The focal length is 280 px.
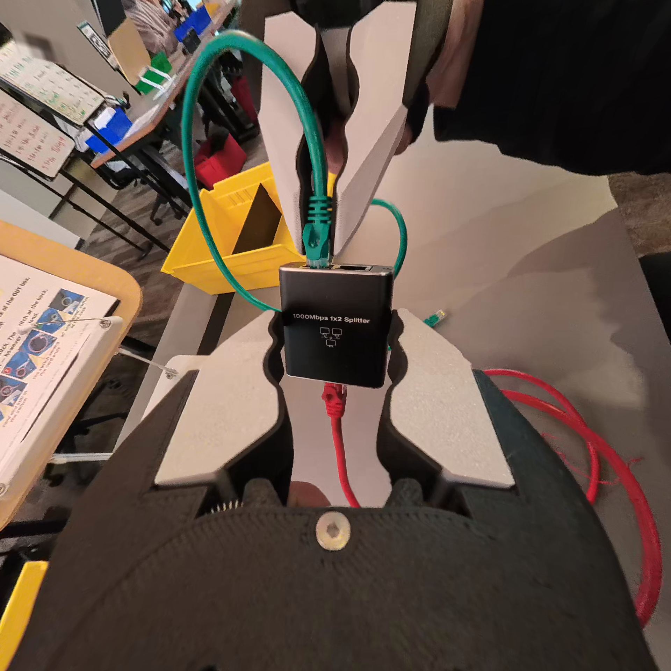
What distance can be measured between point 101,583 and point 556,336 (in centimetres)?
35.1

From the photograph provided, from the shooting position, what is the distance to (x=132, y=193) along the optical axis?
3.93 m

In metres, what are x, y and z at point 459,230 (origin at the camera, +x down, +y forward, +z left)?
(-0.144, 0.385, -0.169)

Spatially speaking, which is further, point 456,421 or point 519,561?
point 456,421

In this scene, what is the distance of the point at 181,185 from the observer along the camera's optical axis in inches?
96.14

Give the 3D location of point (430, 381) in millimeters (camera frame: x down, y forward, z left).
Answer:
(14, 85, -29)

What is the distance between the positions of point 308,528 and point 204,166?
9.805 ft

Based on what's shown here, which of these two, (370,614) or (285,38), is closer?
(370,614)

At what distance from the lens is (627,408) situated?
23.5 cm

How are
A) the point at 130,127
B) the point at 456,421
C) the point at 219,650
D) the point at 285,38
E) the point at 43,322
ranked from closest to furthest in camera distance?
the point at 219,650 → the point at 456,421 → the point at 285,38 → the point at 43,322 → the point at 130,127

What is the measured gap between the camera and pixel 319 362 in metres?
0.14

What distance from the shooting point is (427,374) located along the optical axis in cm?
8.8

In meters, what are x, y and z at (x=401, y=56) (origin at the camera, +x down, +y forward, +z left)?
(-0.111, 0.112, -0.026)

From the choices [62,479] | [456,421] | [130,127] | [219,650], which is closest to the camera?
[219,650]

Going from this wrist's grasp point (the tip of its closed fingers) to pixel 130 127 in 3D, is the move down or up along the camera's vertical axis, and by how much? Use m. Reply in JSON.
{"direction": "up", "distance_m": 1.434}

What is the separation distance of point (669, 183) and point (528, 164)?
3.613 feet

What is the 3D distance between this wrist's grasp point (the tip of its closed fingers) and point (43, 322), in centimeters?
40.1

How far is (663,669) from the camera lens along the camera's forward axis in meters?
0.18

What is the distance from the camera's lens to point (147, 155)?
2.05 meters

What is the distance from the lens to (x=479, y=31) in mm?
174

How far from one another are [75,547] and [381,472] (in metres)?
0.29

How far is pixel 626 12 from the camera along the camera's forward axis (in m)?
0.16

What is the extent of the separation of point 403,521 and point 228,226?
0.69 metres

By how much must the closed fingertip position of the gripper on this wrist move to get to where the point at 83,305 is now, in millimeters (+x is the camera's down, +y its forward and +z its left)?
(-26, 207, 313)

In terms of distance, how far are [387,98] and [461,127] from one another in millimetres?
147

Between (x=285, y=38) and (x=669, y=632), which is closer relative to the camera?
(x=285, y=38)

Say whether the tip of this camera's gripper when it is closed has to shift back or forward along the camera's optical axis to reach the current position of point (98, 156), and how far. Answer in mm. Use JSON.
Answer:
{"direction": "forward", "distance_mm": 1894}
